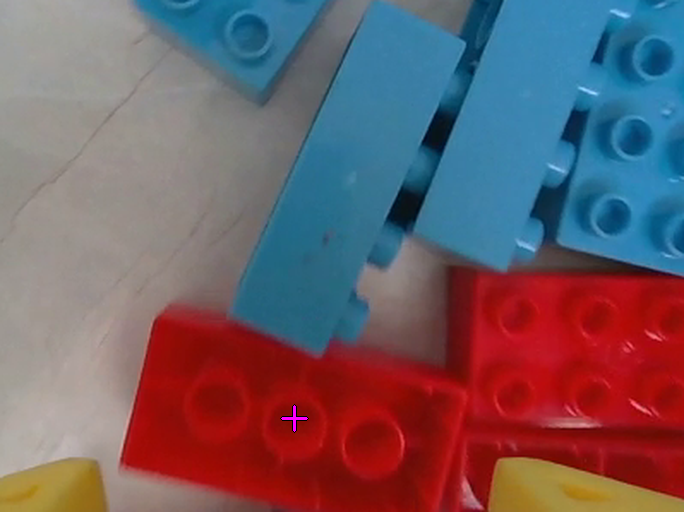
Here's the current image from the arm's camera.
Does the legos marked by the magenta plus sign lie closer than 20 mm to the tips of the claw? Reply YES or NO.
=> NO
